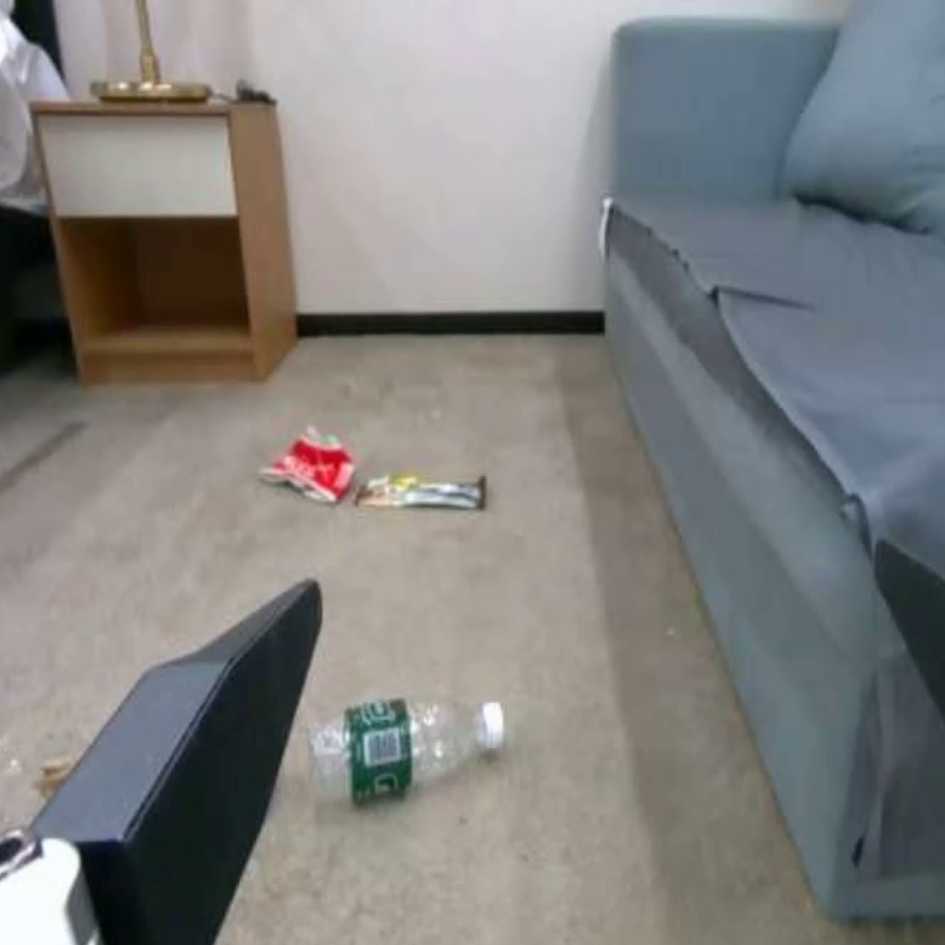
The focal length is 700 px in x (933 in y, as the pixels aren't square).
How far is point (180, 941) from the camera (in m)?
0.076
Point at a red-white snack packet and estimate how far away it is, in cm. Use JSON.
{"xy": [316, 465], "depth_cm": 116.7}
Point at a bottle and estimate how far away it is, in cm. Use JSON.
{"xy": [369, 755], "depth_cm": 61.2}
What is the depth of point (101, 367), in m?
1.546
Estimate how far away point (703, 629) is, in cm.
84.8
